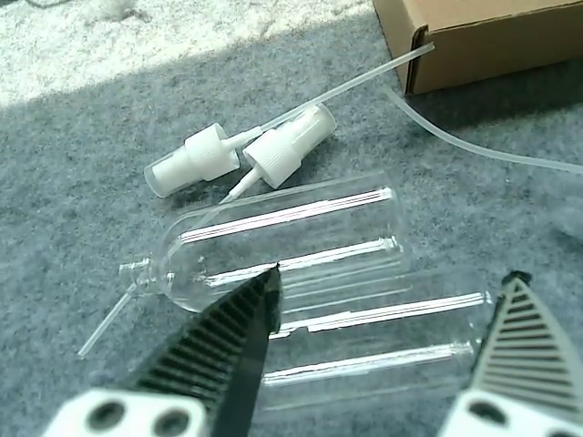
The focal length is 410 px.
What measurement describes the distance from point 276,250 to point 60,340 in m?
0.10

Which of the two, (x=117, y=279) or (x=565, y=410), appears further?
(x=117, y=279)

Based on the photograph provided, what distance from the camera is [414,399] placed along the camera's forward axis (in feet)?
0.51

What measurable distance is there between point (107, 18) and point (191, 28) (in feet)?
0.19

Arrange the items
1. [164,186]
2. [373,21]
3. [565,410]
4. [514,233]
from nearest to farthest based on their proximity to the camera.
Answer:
[565,410] → [514,233] → [164,186] → [373,21]

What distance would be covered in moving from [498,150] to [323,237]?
86 millimetres

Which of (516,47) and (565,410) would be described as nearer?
(565,410)

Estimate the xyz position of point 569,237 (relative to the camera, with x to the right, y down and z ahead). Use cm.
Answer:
(11.2, 0.8, 16.6)

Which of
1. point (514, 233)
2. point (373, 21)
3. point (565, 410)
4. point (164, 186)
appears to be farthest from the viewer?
point (373, 21)

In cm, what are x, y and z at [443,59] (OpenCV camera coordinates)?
(6.4, -6.7, 17.5)

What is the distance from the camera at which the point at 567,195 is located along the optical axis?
171 millimetres

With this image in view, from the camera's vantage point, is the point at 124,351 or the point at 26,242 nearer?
the point at 124,351

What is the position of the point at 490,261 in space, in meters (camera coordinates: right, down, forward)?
(0.081, 0.018, 0.167)

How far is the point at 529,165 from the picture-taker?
0.18 metres

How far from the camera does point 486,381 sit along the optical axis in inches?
3.27

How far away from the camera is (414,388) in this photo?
156mm

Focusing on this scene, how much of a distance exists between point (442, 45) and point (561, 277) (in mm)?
103

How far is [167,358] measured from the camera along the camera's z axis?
0.290 feet

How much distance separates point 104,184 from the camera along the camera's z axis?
21.1 centimetres

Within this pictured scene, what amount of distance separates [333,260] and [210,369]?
9.7 cm

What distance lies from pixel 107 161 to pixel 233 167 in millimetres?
74

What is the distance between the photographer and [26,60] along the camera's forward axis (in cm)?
25.3

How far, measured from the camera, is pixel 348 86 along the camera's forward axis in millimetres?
205
